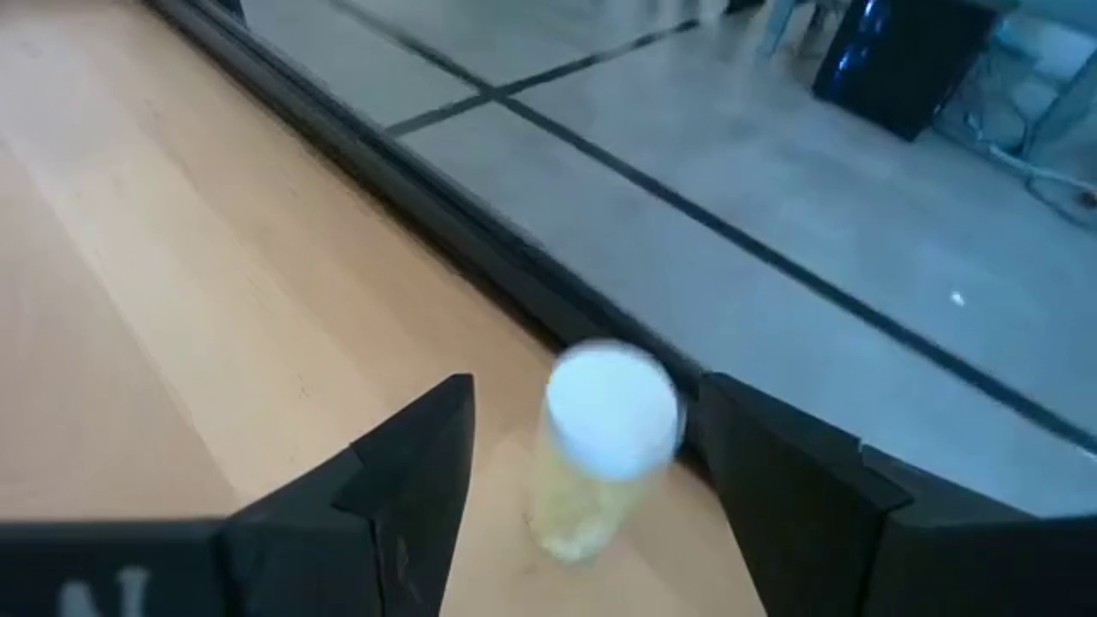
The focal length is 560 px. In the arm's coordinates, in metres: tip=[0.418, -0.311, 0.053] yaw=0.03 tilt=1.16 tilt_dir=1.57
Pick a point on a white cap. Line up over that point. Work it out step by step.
White cap: pixel (611, 400)
Going straight down, the gripper lands at: (597, 400)
Error right in the picture ~ 0.003 m
Error up in the picture ~ 0.000 m
Picture right, in the arm's axes = (cos(yaw), sin(yaw)) = (cos(0.03), sin(0.03)) = (1.000, 0.030)
Picture up, in the arm's axes = (-sin(yaw), cos(yaw)) = (-0.030, 1.000)
Move = error right * picture right + error up * picture up = 0.003 * (1.000, 0.030) + 0.000 * (-0.030, 1.000) = (0.003, 0.000) m
New position = tip + move = (0.418, -0.311) + (0.003, 0.000) = (0.421, -0.311) m
Distance to move = sqrt(0.003**2 + 0.000**2) = 0.003 m
Already lined up (within 0.02 m)? 0.003 < 0.02, so yes
